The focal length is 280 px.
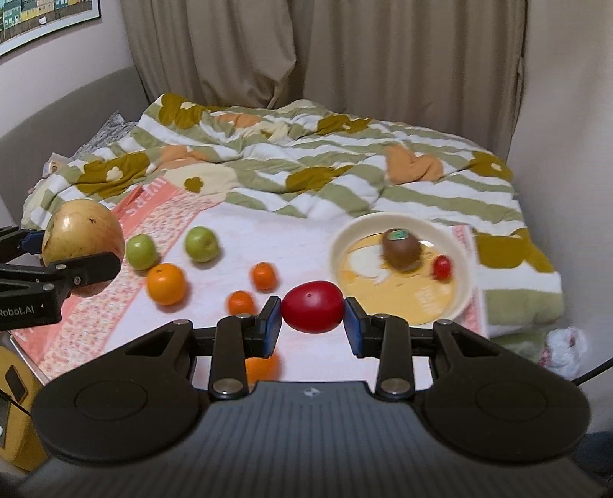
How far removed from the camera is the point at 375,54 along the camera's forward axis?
1150 mm

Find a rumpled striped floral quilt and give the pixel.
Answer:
(307, 169)

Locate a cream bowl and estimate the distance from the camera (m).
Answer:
[458,297], 0.324 m

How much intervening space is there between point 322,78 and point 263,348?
147.2cm

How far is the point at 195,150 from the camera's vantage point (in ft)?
3.285

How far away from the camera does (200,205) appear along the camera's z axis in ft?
1.750

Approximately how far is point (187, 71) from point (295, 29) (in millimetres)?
667

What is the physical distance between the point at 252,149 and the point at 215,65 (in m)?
0.681

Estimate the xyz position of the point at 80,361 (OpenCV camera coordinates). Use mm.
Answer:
(-317, 175, 268)

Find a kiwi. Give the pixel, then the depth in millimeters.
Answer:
(401, 249), 359 millimeters

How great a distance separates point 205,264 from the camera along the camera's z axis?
405 millimetres

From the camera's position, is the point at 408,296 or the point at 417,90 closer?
the point at 408,296

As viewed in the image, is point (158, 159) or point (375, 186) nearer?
point (375, 186)

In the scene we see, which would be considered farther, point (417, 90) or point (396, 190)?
point (417, 90)

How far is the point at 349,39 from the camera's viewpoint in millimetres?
1134

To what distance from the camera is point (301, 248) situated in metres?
0.422

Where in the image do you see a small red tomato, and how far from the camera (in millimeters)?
(441,267), 350 millimeters

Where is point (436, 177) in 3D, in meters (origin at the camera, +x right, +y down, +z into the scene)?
(0.425, -0.193, 0.879)

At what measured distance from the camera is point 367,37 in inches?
43.32

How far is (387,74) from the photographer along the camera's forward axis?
1207mm

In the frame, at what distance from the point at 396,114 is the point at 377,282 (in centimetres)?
123.9
